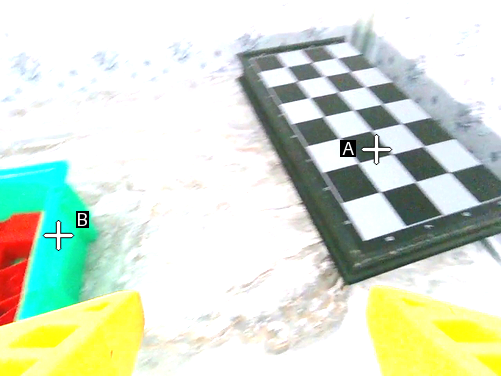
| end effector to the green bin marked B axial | 13.3cm |
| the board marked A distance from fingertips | 27.9cm |
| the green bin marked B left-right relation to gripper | left |
